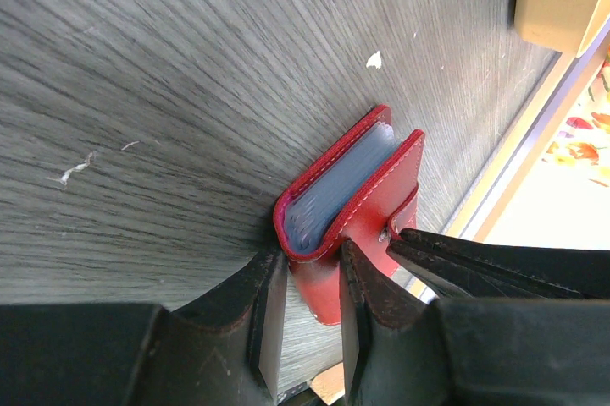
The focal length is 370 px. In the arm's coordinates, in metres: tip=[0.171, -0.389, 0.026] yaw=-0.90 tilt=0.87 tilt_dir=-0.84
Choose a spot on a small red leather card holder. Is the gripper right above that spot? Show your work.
Small red leather card holder: at (377, 215)
Where the gripper would land: (289, 235)
Gap right in the picture ≈ 0.024 m
Gap up in the picture ≈ 0.010 m
Picture right, in the arm's axes = (cos(yaw), sin(yaw)) = (cos(-0.90), sin(-0.90)) = (0.622, -0.783)
Picture up, in the arm's axes = (-sin(yaw), cos(yaw)) = (0.783, 0.622)
Move = gap right × picture right + gap up × picture up = 0.024 × (0.622, -0.783) + 0.010 × (0.783, 0.622) = (0.023, -0.013) m
Target = tip + move = (0.171, -0.389) + (0.023, -0.013) = (0.194, -0.402) m
Distance to move = √(0.023² + (-0.013)²) = 0.026 m
Lined up (within 0.02 m)? 0.026 ≥ 0.02, so no
